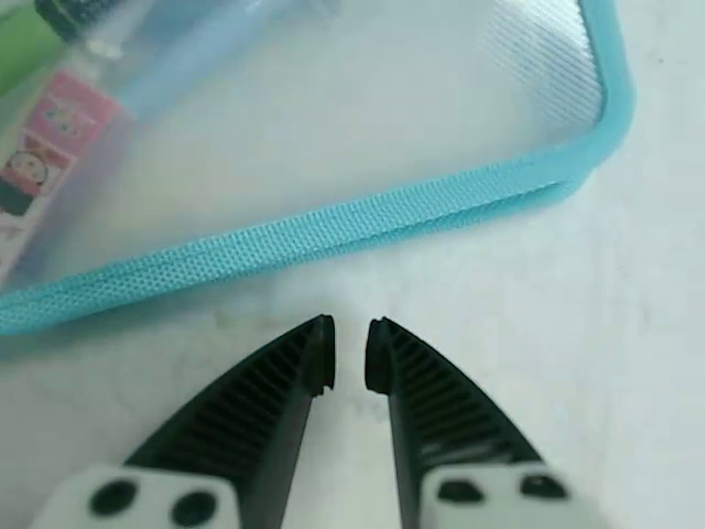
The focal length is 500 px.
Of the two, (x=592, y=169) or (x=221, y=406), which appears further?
(x=592, y=169)

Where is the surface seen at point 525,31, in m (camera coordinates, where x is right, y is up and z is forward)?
(0.055, 0.079, 0.169)

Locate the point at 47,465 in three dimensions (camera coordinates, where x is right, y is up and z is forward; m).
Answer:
(-0.085, -0.054, 0.134)

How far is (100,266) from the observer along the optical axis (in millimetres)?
143

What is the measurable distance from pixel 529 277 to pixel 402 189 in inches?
1.91

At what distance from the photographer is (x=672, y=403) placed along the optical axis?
0.151 m

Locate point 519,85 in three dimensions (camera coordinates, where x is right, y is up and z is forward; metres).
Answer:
(0.052, 0.060, 0.166)

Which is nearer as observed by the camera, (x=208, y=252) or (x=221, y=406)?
(x=221, y=406)

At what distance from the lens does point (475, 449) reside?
0.087 meters

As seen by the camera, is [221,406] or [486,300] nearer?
[221,406]

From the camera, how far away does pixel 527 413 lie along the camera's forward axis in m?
0.147

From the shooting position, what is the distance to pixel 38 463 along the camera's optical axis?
0.134 meters

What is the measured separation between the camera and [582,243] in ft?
0.519

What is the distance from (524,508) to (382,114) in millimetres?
123

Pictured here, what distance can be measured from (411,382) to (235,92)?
107 millimetres

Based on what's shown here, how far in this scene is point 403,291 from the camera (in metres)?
0.151

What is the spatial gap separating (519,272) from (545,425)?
0.046 m

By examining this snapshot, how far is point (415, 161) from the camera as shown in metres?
0.158

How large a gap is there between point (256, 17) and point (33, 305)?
0.359ft

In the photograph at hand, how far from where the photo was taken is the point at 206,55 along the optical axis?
0.158 metres

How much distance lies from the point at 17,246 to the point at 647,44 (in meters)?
0.212
